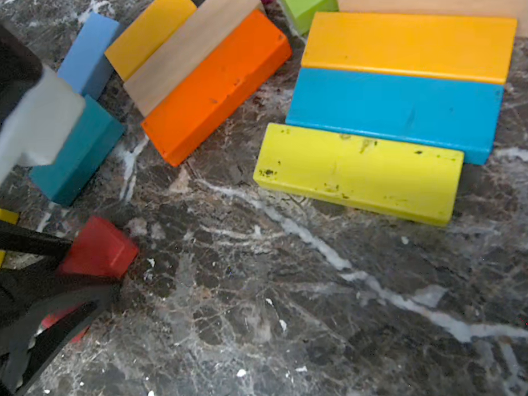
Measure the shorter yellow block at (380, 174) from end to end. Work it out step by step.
True size ≈ 8.8 cm
Endpoints: (260, 150), (456, 190)
Apparent size = √((456 - 260)² + (190 - 150)²) = 200 px
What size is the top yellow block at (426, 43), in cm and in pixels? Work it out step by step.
True size ≈ 8.9 cm
Endpoints: (310, 34), (512, 51)
Apparent size = √((512 - 310)² + (51 - 34)²) = 203 px
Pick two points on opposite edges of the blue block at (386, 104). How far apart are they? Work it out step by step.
True size ≈ 8.9 cm
Endpoints: (295, 86), (496, 126)
Apparent size = √((496 - 295)² + (126 - 86)²) = 205 px
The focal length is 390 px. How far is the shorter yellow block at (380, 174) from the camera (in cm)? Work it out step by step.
Distance = focal length × true size / apparent size = 390 × 8.8 / 200 = 17.2 cm
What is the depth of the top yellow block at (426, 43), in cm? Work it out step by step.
Distance = focal length × true size / apparent size = 390 × 8.9 / 203 = 17.1 cm
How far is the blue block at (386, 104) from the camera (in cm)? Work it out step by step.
Distance = focal length × true size / apparent size = 390 × 8.9 / 205 = 16.9 cm
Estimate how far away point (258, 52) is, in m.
0.21
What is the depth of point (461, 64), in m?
0.17
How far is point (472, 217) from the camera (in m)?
0.17
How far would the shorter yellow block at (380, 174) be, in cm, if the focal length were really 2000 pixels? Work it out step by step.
Distance = focal length × true size / apparent size = 2000 × 8.8 / 200 = 88.0 cm
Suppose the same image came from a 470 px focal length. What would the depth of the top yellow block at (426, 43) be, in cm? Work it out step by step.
Distance = focal length × true size / apparent size = 470 × 8.9 / 203 = 20.6 cm
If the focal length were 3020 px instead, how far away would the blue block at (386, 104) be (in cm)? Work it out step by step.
Distance = focal length × true size / apparent size = 3020 × 8.9 / 205 = 131.1 cm
